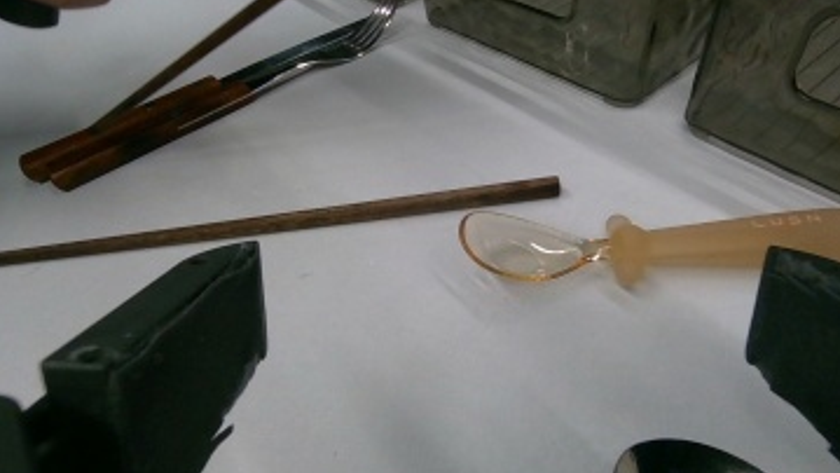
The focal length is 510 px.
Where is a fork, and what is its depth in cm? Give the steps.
Pixel: (155, 122)
Edge pixels: (35, 179), (392, 15)
Apparent span = √((392 - 35)² + (179 - 15)²) = 393 px
Real span ≈ 20.8 cm
Depth = focal length × real span / apparent span = 510 × 20.8 / 393 = 27.0 cm
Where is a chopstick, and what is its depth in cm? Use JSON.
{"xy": [518, 190], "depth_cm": 19.7}
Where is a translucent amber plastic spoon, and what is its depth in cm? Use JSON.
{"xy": [527, 251], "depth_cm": 17.7}
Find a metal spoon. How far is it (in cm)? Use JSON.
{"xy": [670, 469], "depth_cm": 11.0}
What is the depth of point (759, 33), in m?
0.170
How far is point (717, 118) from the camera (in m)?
0.199
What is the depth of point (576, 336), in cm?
15.3
